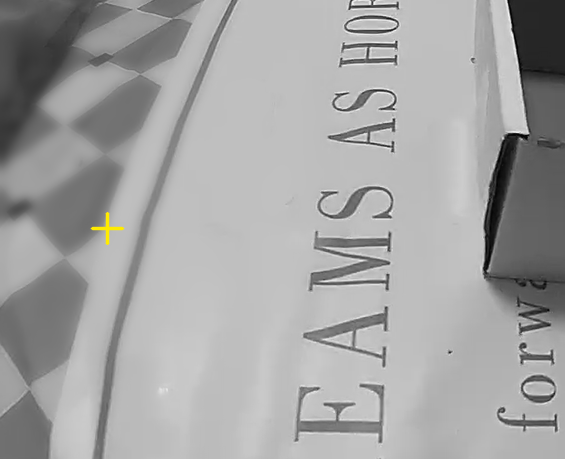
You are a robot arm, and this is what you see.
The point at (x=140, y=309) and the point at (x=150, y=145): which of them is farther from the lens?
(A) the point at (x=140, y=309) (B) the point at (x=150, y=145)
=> B
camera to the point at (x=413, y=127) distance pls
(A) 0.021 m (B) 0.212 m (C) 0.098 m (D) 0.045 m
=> B
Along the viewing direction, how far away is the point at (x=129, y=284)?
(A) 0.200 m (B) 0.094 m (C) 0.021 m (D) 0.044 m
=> A
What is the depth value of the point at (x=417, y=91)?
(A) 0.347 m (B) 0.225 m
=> B
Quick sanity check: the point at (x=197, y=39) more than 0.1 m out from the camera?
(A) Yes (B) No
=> A
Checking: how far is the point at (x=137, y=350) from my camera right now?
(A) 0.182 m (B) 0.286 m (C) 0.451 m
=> A
